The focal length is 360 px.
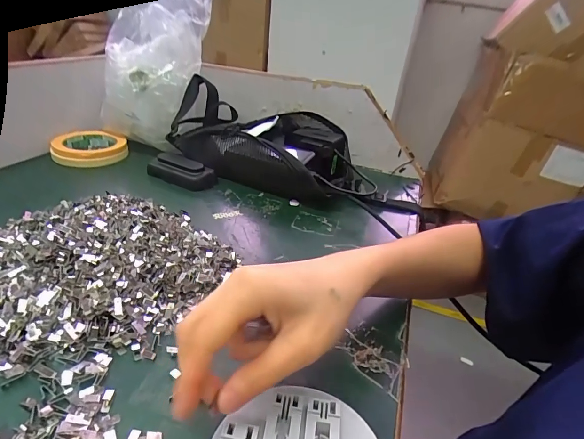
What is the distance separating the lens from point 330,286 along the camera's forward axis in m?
0.217

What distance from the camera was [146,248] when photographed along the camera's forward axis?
353 mm

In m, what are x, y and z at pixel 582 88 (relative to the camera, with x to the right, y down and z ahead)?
(0.936, -0.422, 1.143)

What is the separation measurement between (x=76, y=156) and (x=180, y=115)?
17.2 cm

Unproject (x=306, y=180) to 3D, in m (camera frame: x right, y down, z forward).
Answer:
(0.020, -0.053, 0.478)

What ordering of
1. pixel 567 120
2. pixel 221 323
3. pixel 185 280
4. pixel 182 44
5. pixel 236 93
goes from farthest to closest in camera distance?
pixel 567 120
pixel 236 93
pixel 182 44
pixel 185 280
pixel 221 323

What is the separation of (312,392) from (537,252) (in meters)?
0.202

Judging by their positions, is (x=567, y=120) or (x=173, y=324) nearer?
(x=173, y=324)

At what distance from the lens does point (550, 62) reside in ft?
3.782

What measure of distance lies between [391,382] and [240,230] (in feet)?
0.776

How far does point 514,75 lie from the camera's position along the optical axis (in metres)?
1.224

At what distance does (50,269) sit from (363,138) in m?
0.480

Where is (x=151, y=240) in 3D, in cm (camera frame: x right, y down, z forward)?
(-14.4, 2.2, 36.4)

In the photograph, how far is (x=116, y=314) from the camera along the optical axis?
28.8 cm

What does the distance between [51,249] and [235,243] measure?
0.176 m

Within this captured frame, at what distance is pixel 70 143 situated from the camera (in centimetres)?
59.3

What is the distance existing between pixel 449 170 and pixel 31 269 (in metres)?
1.402

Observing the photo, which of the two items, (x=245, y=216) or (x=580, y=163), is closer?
(x=245, y=216)

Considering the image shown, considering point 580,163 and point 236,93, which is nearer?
point 236,93

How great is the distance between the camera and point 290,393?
0.753ft

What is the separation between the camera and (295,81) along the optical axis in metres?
0.612

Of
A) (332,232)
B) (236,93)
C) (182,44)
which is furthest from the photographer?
(236,93)

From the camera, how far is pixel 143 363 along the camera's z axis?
0.868 feet
